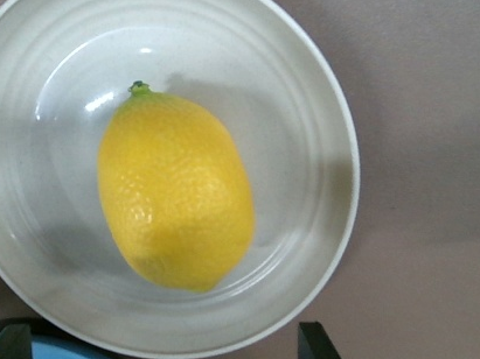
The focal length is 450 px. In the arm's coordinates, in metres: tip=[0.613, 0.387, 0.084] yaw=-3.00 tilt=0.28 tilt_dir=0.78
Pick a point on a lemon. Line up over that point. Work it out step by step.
Lemon: at (175, 192)
Where the gripper would land: (181, 294)
Error right in the image ≈ 0.001 m
Error up in the image ≈ 0.046 m
Image right, in the arm's axes = (cos(yaw), sin(yaw)) = (cos(-3.00), sin(-3.00)) = (-0.990, -0.141)
Image up, in the arm's axes = (-sin(yaw), cos(yaw)) = (0.141, -0.990)
Move = error right · image right + error up · image up = 0.001 · (-0.990, -0.141) + 0.046 · (0.141, -0.990) = (0.005, -0.046) m
New position = tip + move = (0.613, 0.387) + (0.005, -0.046) = (0.618, 0.341) m
Distance to move = √(0.005² + (-0.046)²) = 0.046 m
Lined up before the move (within 0.02 m)? 0.046 ≥ 0.02, so no
